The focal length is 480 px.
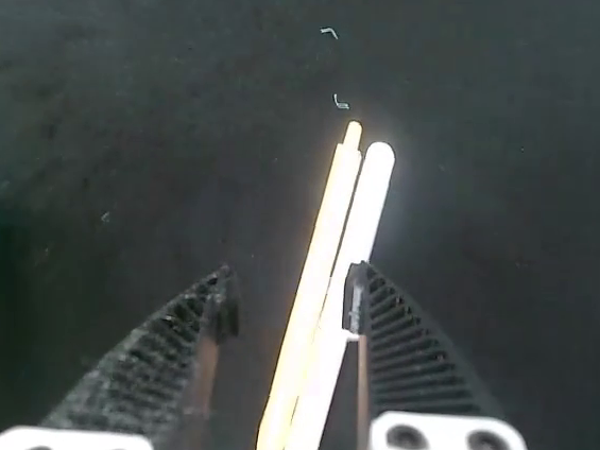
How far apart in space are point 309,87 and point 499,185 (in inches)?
3.70

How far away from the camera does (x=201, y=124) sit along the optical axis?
0.205m

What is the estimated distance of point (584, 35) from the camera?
0.756ft

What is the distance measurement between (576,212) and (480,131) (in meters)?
0.055

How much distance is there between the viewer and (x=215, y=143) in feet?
0.671

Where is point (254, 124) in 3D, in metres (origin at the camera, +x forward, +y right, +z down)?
(0.207, -0.020, -0.043)

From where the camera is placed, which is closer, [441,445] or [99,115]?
[441,445]

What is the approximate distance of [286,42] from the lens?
0.214 m

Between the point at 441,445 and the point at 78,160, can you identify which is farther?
the point at 78,160

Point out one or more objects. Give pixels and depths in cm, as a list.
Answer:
- cream pen (370, 210): 20.6 cm
- yellow pencil (312, 289): 20.0 cm

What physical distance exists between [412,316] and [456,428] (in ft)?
0.108

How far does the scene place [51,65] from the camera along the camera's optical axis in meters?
0.200

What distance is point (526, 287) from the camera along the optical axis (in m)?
0.213

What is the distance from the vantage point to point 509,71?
0.224 metres

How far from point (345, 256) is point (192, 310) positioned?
10.1 cm

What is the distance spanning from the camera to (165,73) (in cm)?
20.6

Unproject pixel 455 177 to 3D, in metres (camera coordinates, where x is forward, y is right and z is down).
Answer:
(0.215, 0.068, -0.021)

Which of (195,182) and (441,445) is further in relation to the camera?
(195,182)
